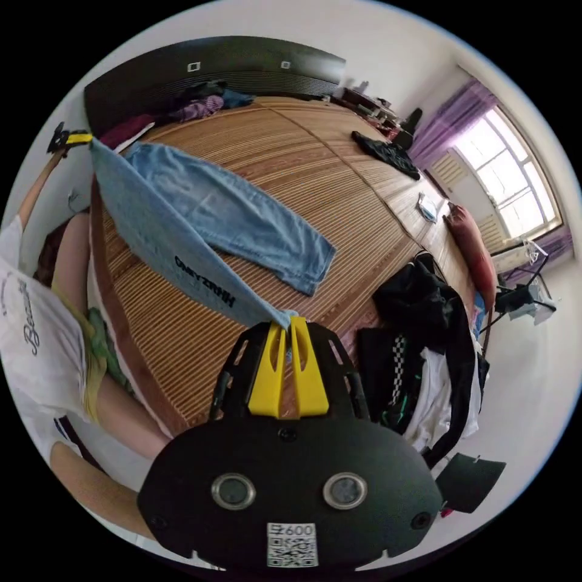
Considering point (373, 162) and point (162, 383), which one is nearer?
point (162, 383)

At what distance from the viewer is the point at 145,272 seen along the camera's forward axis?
406 millimetres

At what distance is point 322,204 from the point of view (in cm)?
61.1

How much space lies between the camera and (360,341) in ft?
1.621

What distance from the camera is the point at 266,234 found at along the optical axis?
1.697 ft

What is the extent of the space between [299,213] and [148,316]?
591mm

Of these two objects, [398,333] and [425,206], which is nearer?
[398,333]

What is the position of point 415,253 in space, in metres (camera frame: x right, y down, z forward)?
(0.613, -0.218, 0.676)

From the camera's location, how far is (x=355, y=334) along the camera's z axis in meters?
0.501

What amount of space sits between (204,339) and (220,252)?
25.3 cm

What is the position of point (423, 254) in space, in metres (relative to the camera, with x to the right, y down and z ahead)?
(0.587, -0.194, 0.594)

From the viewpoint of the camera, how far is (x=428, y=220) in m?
0.805

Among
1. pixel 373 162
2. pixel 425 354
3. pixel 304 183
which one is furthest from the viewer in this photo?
pixel 373 162

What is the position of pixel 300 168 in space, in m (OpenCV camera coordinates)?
(0.055, -0.574, 0.631)

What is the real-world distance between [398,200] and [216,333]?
1108mm

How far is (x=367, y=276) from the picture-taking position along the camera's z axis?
580 millimetres

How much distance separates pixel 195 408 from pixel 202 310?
0.269 meters

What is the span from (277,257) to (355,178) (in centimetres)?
64.3

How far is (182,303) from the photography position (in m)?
0.421

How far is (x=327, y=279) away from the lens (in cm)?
54.1

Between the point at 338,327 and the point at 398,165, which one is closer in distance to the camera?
the point at 338,327

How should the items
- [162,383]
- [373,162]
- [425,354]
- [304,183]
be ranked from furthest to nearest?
[373,162] > [304,183] > [425,354] > [162,383]

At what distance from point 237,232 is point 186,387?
47.2cm
